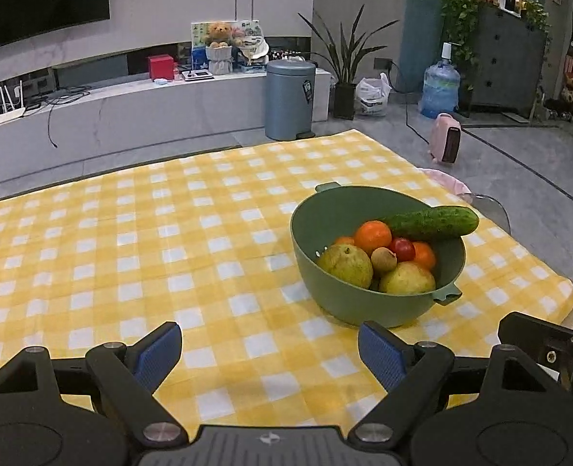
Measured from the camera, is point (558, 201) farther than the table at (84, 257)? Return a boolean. true
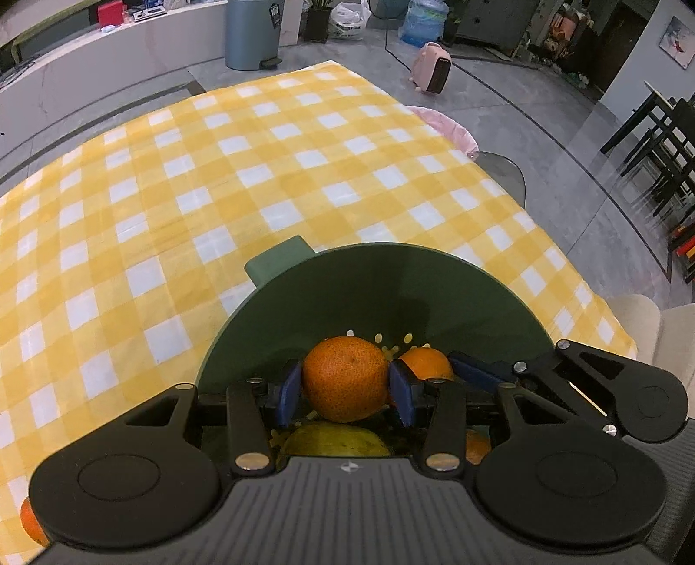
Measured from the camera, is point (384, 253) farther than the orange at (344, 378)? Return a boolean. true
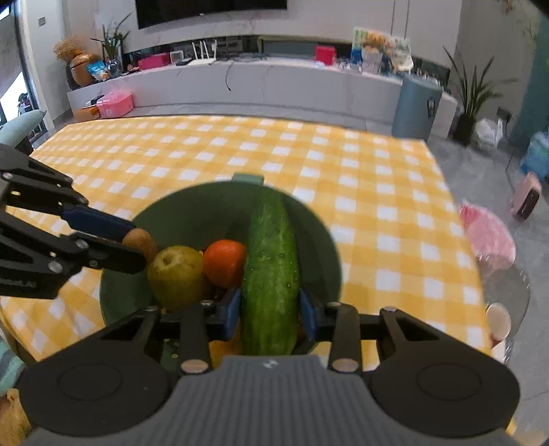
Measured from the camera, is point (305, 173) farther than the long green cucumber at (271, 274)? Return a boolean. true
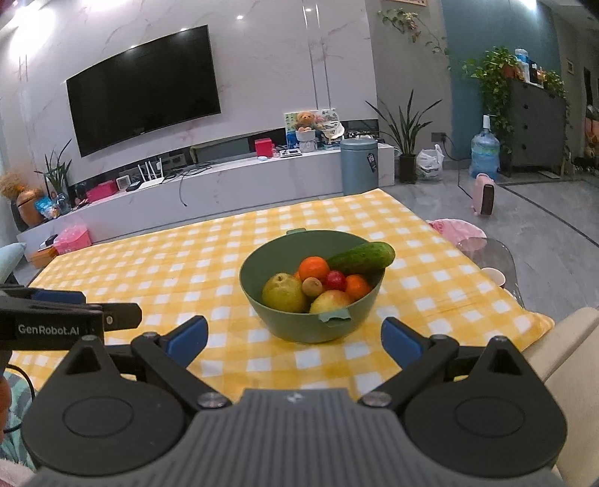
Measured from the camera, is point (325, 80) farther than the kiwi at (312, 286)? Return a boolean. true
